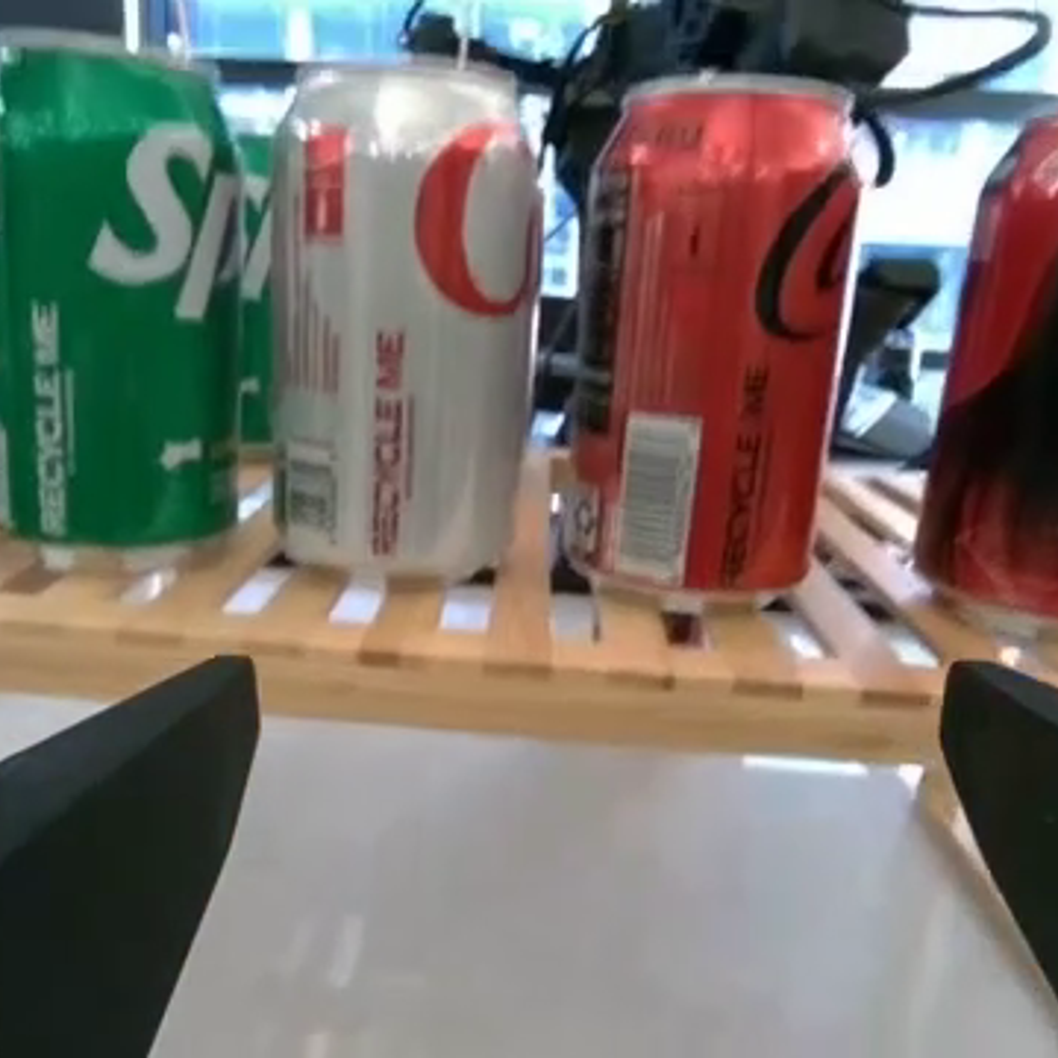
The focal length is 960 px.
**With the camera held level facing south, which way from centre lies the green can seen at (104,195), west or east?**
east

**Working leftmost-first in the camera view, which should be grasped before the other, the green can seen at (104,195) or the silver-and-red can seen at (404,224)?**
the green can

